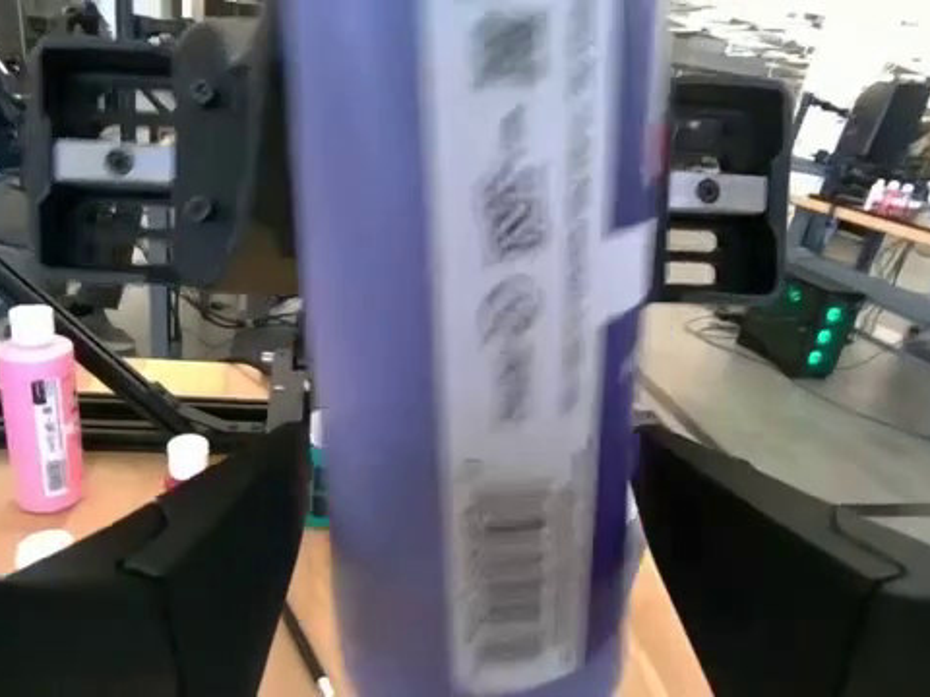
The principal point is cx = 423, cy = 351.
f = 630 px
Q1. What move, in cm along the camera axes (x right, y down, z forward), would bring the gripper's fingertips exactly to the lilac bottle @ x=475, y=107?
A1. [-0.5, -4.2, -4.6]

